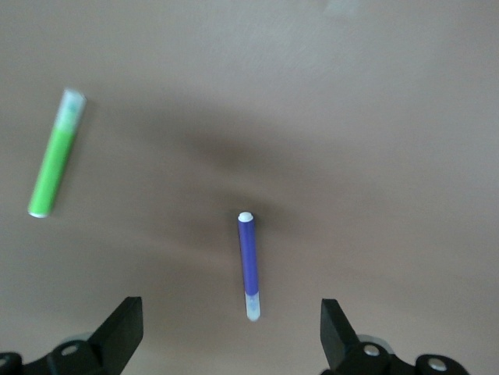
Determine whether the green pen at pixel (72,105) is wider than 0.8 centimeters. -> yes
